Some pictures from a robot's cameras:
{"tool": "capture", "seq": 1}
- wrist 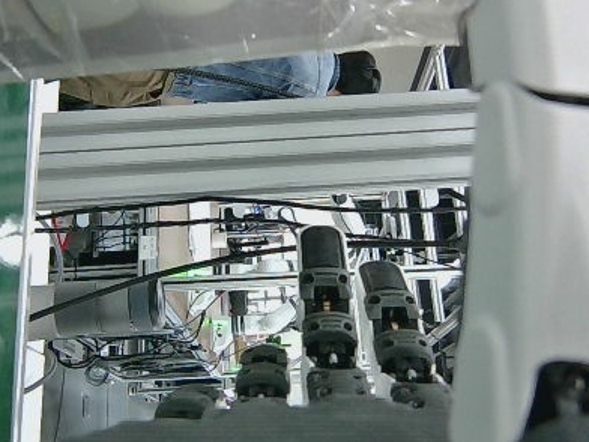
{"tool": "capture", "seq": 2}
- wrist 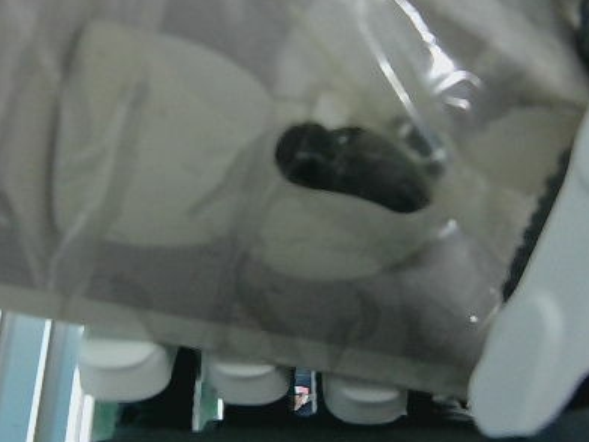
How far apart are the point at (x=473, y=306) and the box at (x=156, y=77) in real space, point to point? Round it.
3 in
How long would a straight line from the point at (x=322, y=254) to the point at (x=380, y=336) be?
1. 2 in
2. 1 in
2
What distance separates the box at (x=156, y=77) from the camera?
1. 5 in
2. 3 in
1
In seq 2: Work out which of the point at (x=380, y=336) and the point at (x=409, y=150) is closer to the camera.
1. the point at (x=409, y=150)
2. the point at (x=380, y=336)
1
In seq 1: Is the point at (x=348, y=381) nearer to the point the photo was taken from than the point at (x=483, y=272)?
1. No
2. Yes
1
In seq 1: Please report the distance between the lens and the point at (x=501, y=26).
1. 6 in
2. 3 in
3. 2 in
2
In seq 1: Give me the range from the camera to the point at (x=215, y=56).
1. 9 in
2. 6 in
1
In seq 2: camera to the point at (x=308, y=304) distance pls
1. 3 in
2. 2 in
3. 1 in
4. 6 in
4
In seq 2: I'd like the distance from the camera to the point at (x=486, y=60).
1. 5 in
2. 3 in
1
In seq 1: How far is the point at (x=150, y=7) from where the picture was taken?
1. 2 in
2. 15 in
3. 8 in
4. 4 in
3
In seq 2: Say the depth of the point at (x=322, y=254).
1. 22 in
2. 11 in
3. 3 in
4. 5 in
4
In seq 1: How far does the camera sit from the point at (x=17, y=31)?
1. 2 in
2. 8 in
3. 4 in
2
